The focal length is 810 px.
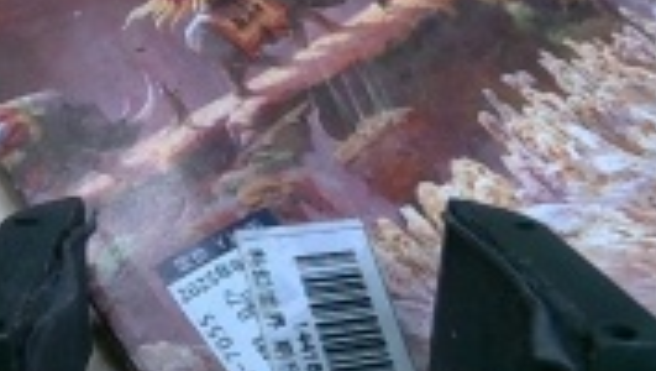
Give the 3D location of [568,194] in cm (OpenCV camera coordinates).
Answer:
(3.3, 0.1, 12.0)

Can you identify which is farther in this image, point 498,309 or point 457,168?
point 457,168

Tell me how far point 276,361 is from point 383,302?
0.61 inches

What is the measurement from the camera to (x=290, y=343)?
0.091 m

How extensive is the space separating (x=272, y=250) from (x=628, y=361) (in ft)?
0.134

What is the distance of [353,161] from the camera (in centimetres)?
11.1

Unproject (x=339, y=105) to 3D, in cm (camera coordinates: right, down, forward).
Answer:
(0.1, -1.1, 11.8)

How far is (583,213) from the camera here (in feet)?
0.388

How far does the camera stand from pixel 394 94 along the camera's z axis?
12.4 cm

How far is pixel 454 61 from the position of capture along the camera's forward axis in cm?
13.4

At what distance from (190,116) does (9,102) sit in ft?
0.080

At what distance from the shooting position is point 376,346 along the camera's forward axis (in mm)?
94

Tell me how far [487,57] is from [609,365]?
0.246 feet

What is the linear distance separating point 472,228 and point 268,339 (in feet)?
0.083

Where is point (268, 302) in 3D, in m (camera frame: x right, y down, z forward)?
(-0.007, 0.014, 0.093)

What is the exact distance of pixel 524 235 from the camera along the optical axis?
0.089 m

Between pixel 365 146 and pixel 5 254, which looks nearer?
pixel 5 254

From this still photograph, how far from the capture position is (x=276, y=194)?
0.102 metres

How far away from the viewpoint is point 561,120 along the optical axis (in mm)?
131
